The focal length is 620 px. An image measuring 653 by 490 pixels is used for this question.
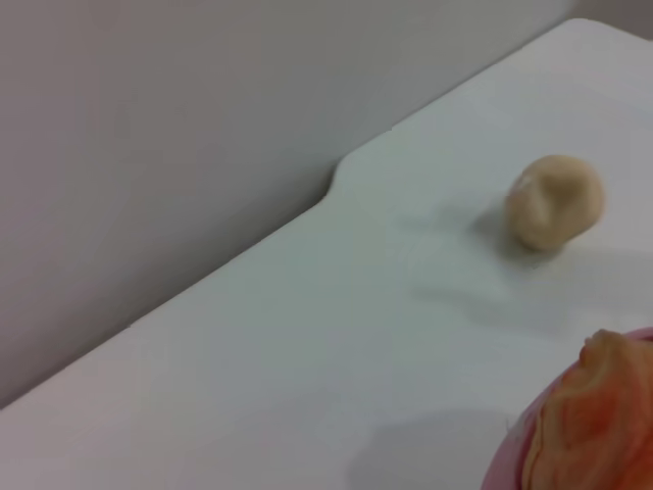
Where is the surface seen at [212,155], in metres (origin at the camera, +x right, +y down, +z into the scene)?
(-0.063, -0.054, 0.365)

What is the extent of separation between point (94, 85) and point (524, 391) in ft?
0.863

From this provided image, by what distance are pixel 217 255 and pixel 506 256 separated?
0.624ft

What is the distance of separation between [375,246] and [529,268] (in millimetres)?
98

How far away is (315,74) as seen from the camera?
0.397 metres

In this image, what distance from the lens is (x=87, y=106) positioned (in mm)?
286

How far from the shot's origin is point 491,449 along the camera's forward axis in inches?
12.10

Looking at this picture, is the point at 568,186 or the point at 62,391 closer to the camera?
the point at 62,391

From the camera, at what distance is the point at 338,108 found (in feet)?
1.430

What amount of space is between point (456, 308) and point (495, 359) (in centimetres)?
3.9

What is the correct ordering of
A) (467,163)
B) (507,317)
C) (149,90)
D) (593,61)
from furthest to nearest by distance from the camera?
(593,61), (467,163), (507,317), (149,90)

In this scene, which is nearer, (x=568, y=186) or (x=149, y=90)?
(x=149, y=90)

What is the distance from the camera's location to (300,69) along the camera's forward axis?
1.259ft

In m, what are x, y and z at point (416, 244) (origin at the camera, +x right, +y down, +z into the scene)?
(0.064, -0.002, 0.408)

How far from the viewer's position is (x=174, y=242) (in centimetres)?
38.0

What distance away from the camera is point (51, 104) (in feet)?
0.894

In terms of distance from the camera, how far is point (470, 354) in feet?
1.139

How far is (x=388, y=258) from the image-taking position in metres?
0.397

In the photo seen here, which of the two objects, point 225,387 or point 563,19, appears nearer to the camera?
point 225,387

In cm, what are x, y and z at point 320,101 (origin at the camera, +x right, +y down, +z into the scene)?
(0.1, -9.8, 41.6)

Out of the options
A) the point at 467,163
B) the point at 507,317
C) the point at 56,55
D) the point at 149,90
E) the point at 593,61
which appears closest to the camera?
the point at 56,55

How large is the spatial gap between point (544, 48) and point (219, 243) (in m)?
0.399

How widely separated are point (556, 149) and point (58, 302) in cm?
37.7
